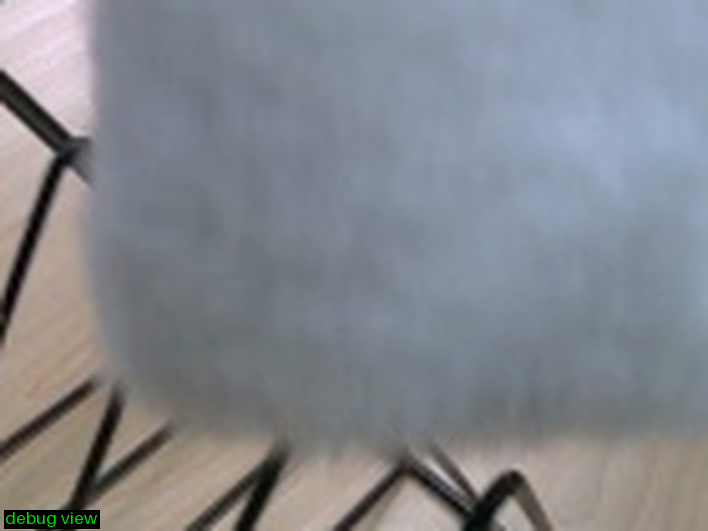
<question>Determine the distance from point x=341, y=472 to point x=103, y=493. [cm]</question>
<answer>Approximately 7.6 cm.</answer>
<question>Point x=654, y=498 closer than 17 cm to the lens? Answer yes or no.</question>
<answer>No</answer>
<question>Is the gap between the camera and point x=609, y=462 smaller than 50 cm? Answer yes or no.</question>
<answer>Yes</answer>
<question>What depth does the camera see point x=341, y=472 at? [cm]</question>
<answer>About 36.3 cm from the camera.</answer>
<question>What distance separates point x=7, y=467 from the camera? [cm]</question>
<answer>About 35.0 cm from the camera.</answer>
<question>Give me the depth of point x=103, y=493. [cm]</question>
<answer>Around 34.9 cm.</answer>
